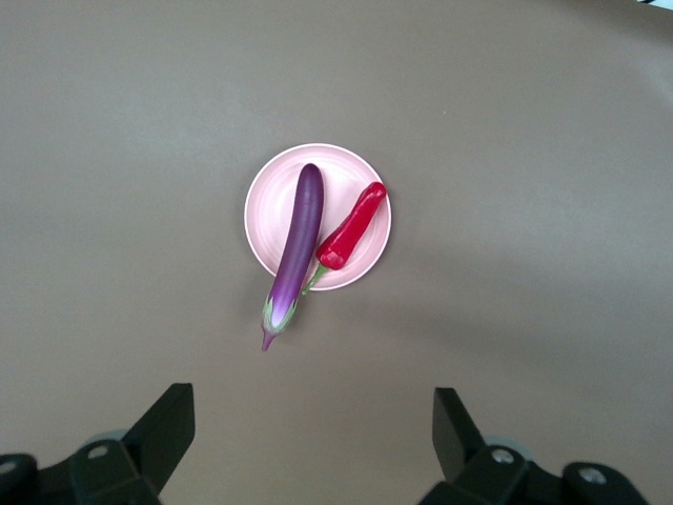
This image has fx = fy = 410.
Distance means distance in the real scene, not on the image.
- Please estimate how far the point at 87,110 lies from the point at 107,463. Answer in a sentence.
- As the crow flies, the point at 87,110 to the point at 107,463 is 58.9 centimetres.
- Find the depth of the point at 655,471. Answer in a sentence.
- The estimated depth of the point at 655,471 from the camera is 63.3 centimetres.
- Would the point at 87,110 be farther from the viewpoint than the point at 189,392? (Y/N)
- Y
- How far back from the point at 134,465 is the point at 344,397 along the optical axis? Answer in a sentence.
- The extra depth of the point at 344,397 over the point at 134,465 is 51.0 centimetres.
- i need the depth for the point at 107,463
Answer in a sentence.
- The image puts the point at 107,463 at a depth of 10.0 centimetres.
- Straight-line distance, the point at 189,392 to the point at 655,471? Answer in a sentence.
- The distance from the point at 189,392 to the point at 655,471 is 78.5 centimetres.
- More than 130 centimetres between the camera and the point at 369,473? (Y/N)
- N
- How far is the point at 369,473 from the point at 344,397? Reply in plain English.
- Straight-line distance, the point at 369,473 to the point at 344,397: 13.5 centimetres.
